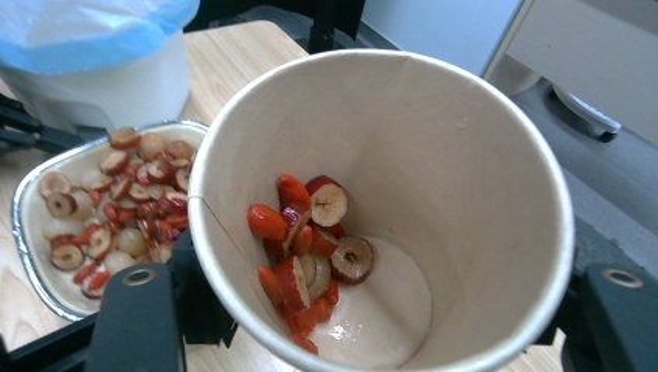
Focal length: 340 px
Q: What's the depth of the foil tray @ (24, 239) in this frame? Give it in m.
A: Depth: 0.197 m.
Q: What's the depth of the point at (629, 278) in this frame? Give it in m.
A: Depth: 0.063 m.
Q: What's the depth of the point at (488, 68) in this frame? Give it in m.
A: Depth: 1.405 m.
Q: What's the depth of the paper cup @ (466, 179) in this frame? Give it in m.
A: Depth: 0.102 m.
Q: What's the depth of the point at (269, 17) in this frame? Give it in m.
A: Depth: 1.783 m.
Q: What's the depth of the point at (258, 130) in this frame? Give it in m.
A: Depth: 0.093 m.
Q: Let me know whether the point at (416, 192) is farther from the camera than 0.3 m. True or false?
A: False.
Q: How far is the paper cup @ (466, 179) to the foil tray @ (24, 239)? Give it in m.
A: Looks like 0.242 m.
